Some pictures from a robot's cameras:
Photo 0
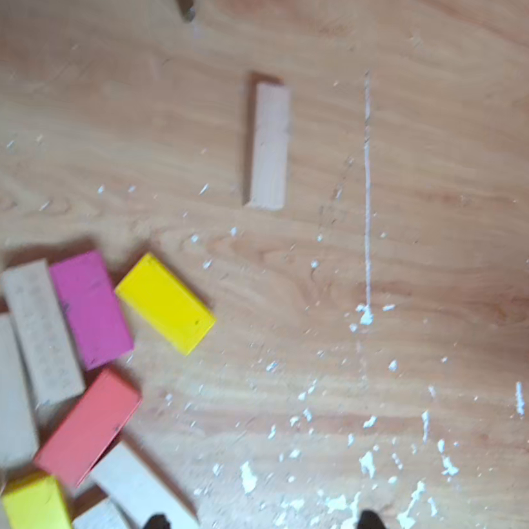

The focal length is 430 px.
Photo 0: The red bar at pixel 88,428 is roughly 3 cm across.
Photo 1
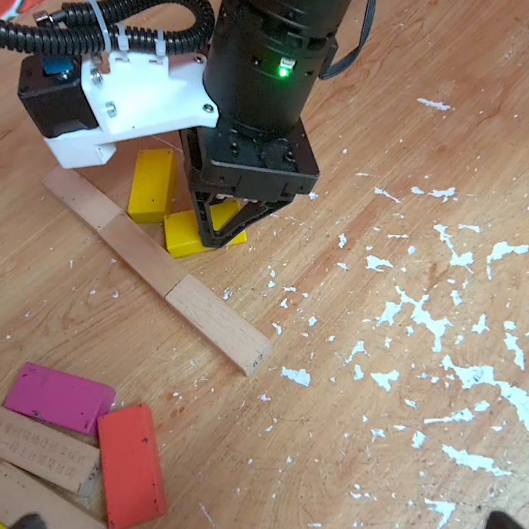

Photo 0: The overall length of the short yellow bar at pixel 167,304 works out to 6 cm.
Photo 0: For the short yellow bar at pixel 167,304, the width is 3 cm.
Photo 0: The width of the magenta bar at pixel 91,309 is 3 cm.
